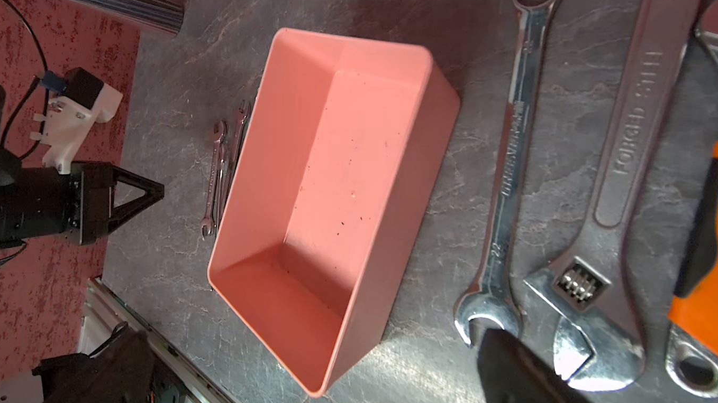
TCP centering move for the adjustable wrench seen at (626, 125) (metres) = 0.192 right; 0.004 up
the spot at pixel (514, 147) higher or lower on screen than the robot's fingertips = higher
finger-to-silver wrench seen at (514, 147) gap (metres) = 0.224
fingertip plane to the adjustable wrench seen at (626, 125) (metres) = 0.138
